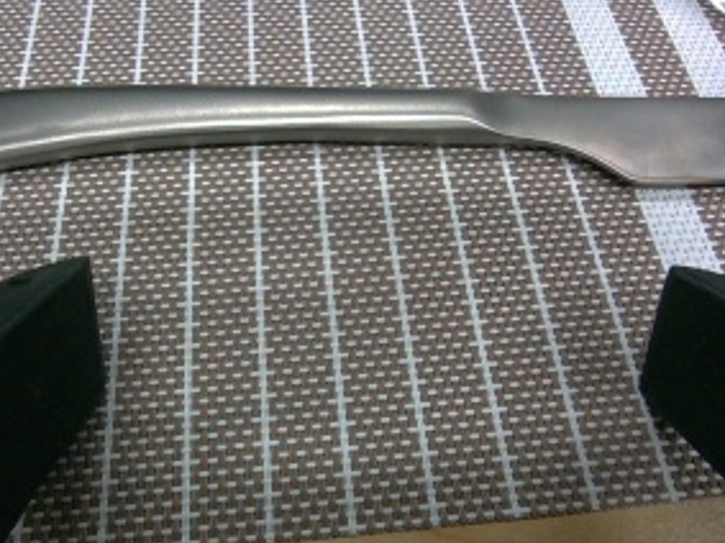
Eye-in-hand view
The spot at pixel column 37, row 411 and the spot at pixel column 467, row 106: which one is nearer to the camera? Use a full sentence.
Depth-wise, of the spot at pixel column 37, row 411 and the spot at pixel column 467, row 106, the nearer is the spot at pixel column 37, row 411.
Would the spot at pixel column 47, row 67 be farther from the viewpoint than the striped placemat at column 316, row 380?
Yep.
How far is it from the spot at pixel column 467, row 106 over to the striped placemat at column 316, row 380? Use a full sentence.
The distance separating the spot at pixel column 467, row 106 and the striped placemat at column 316, row 380 is roughly 63 mm.
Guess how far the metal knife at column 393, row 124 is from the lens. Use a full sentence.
The metal knife at column 393, row 124 lies at roughly 112 mm from the camera.
